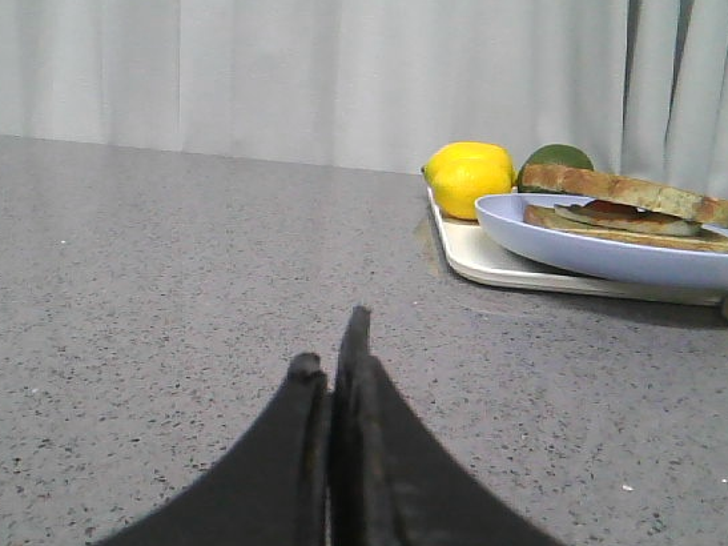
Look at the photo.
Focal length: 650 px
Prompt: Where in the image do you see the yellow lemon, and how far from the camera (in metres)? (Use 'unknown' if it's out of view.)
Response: (469, 177), 0.58 m

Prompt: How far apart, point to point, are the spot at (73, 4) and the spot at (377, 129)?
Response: 0.37 m

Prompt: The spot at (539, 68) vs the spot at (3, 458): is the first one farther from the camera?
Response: yes

